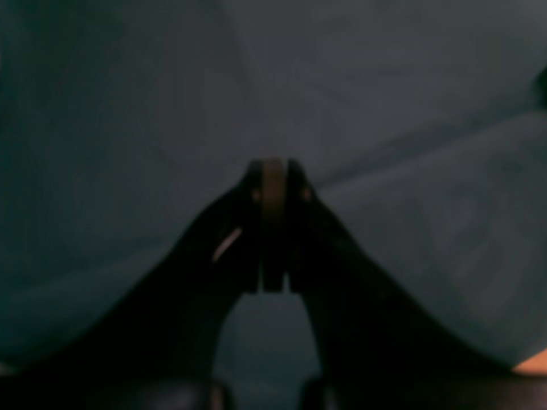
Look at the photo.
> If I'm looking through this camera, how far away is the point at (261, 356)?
Maybe 19.3 cm.
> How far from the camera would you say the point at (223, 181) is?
I'd say 18.7 cm.
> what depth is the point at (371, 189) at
Roughly 20.4 cm from the viewpoint.
